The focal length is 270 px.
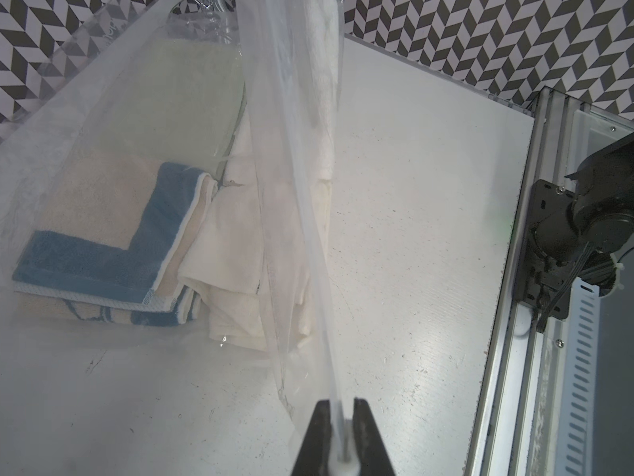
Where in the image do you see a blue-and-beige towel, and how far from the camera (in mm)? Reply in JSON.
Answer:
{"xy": [101, 230], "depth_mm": 312}

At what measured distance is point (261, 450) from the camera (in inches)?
10.50

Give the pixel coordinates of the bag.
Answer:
(295, 214)

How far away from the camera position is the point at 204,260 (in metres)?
0.287

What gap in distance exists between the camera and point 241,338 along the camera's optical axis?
293 mm

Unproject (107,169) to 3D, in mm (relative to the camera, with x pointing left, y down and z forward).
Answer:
(270, -82, 346)

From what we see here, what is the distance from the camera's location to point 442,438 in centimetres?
28.1

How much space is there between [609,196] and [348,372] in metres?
0.298

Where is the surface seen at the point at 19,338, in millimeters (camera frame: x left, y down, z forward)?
(317, 100, 280)

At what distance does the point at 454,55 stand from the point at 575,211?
0.359m

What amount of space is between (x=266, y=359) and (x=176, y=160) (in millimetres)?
264

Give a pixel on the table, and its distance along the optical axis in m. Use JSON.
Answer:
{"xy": [418, 247], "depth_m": 0.359}

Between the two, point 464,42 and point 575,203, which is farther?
point 464,42

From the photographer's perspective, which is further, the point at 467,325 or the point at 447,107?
the point at 447,107

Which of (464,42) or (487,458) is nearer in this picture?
(487,458)

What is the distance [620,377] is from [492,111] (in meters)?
0.390

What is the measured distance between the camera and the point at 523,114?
1.494 feet

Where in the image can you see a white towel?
(229, 256)

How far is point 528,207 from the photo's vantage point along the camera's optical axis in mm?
378

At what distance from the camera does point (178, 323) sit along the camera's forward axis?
293 mm

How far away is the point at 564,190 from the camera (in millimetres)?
383
